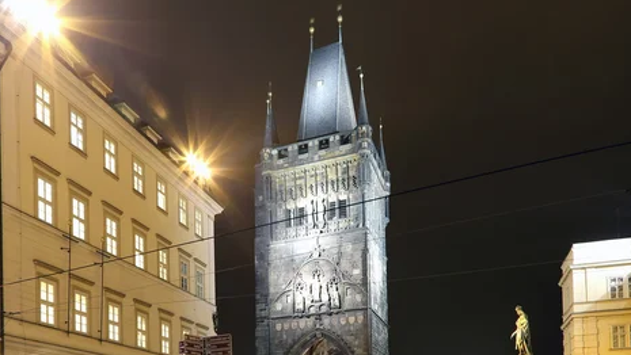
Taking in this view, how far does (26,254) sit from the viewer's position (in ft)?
72.8

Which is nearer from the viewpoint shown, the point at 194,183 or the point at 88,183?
the point at 88,183

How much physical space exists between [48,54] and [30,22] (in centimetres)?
114

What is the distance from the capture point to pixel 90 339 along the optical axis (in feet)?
82.9

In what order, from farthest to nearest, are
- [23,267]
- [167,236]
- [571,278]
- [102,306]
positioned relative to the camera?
[571,278] > [167,236] > [102,306] > [23,267]

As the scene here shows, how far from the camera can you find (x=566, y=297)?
2090 inches

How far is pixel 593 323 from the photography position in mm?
46382

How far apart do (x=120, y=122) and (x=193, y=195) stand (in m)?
8.46

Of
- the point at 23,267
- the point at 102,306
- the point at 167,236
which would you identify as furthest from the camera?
the point at 167,236

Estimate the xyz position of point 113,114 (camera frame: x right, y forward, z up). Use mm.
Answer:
(-7893, 28849, 2461)

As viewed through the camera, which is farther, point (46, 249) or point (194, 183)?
point (194, 183)

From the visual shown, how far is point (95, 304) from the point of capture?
26.0 metres

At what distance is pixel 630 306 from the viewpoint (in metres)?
45.3

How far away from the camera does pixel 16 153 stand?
22.2 meters

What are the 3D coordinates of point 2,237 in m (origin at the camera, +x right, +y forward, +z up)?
(-8.96, 20.95, -1.72)

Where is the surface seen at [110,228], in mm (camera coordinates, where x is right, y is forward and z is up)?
(-7855, 28217, -1950)

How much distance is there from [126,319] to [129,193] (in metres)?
5.12

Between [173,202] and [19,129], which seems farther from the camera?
[173,202]

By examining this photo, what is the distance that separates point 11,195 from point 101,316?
6.44 m

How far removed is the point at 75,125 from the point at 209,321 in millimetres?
14900

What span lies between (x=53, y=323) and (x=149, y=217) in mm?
9054

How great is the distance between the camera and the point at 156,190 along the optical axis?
3286 centimetres

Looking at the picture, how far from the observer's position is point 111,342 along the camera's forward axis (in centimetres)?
2681
